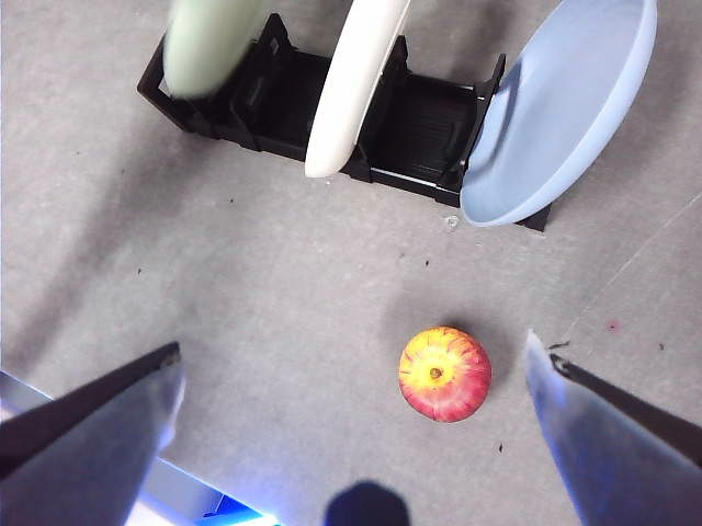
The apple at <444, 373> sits 0.363 m from the camera.
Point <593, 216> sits 0.426 m from the camera.
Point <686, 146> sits 0.422 m from the camera.
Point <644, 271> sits 0.405 m from the camera.
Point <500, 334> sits 0.419 m from the camera.
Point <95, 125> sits 0.588 m from the camera.
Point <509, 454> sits 0.390 m from the camera.
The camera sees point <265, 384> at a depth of 0.456 m.
